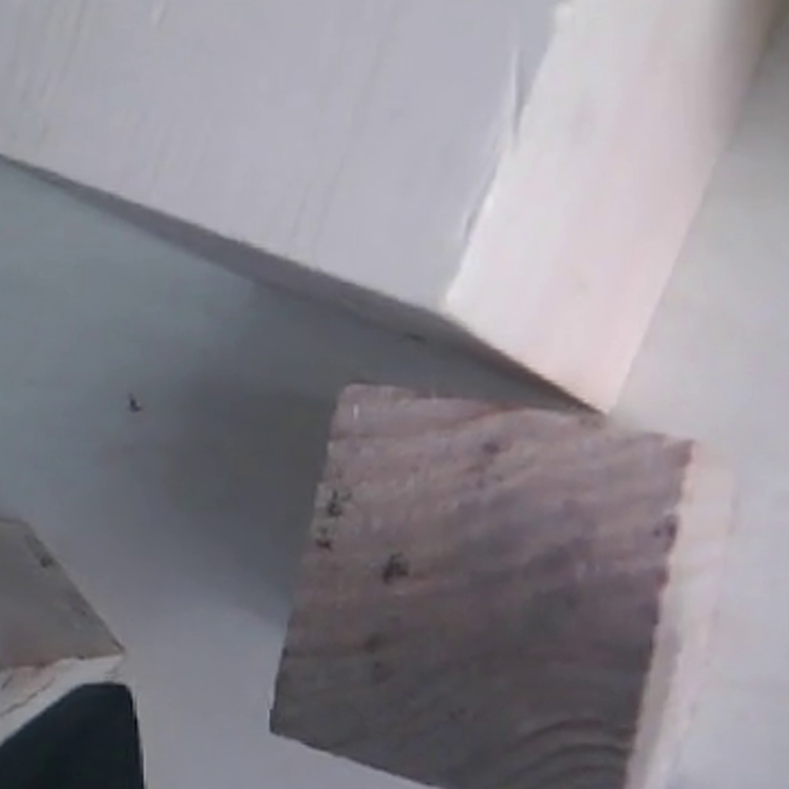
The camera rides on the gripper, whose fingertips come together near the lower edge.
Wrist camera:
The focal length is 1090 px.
Q1. What's the distance to the large pale wooden cube near (469, 153) from the camera position?
1. 1.9 cm
2. 11.2 cm
3. 6.2 cm
4. 3.4 cm
A1. 2

Q2. What's the distance to the small wooden cube near (509, 595) from the camera position?
1. 7.2 cm
2. 13.5 cm
A2. 2

Q3. How much should the claw move across and up or down to aim at the small wooden cube near (509, 595)?
A3. 0.5 cm right; 1.0 cm up

